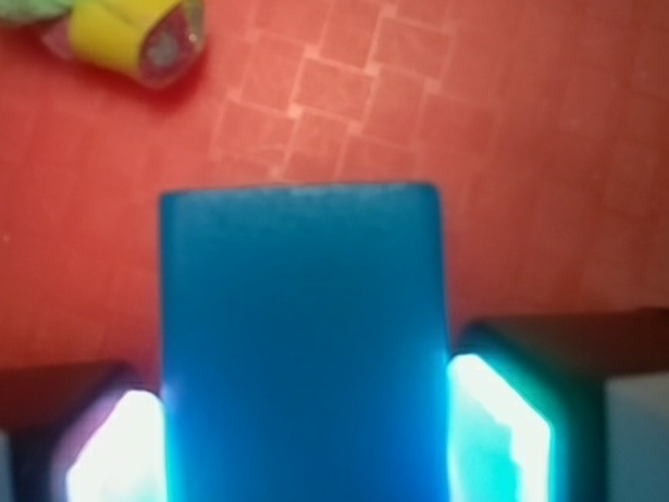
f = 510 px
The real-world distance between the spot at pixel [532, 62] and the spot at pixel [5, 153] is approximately 2.8 inches.
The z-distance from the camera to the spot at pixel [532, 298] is 2.7 inches.
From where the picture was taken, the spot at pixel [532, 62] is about 2.6 inches away.
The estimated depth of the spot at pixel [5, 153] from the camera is 2.5 inches.
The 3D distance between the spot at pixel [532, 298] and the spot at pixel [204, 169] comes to 1.8 inches.
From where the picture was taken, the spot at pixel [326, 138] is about 2.6 inches away.
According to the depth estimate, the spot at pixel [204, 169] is 2.6 inches from the camera.
